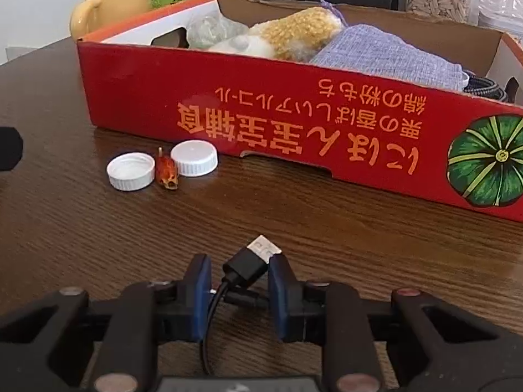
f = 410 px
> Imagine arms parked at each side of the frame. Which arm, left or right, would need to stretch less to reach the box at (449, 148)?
right
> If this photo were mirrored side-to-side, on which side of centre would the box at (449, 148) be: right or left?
left
